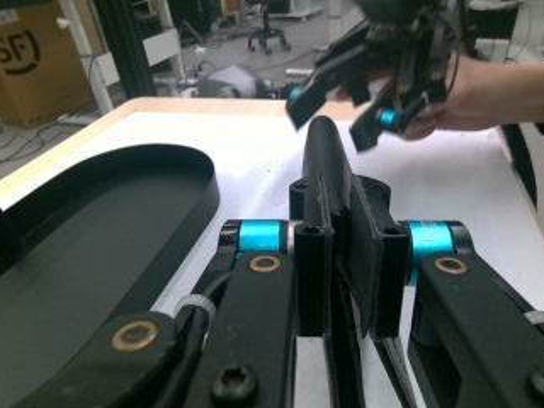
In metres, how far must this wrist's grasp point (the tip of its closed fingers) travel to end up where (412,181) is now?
0.269

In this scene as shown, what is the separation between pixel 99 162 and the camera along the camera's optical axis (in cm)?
39.2

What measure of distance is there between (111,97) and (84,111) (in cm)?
37.6

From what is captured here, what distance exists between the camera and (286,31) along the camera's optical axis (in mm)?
3945

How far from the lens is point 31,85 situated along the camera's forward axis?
2.251m

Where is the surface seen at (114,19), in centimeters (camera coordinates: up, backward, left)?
(57.4, -118.8, 48.5)

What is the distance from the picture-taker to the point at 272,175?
38.4 centimetres

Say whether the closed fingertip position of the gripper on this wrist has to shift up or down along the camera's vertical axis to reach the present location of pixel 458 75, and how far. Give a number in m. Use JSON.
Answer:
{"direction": "up", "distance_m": 0.113}

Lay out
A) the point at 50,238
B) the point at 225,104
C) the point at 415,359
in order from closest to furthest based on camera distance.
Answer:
1. the point at 415,359
2. the point at 50,238
3. the point at 225,104

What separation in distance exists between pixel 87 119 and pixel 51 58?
423 millimetres

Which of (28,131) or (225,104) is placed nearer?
(225,104)

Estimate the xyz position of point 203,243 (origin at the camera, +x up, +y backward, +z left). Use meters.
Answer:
(-0.033, -0.308, 0.055)

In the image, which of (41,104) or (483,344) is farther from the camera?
(41,104)

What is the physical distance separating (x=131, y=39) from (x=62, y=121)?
4.526ft

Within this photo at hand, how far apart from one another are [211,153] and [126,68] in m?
1.015

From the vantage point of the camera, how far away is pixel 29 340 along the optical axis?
0.249 meters

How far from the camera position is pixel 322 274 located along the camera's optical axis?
0.273 feet

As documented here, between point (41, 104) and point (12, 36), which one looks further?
point (41, 104)

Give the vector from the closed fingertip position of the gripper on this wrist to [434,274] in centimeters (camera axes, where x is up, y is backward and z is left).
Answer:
(-0.6, 4.4, -1.2)

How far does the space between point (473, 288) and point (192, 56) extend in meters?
3.523

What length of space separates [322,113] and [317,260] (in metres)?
0.487

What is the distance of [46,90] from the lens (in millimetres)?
2325

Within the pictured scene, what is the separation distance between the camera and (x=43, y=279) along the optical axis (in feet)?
0.964

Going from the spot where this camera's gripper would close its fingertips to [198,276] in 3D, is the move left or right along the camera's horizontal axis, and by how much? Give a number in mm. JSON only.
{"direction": "left", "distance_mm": 74}

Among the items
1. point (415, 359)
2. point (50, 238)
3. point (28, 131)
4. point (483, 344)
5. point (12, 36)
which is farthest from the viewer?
point (28, 131)

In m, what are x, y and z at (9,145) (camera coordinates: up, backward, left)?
(0.320, -2.129, 1.422)

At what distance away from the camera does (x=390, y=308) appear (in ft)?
0.271
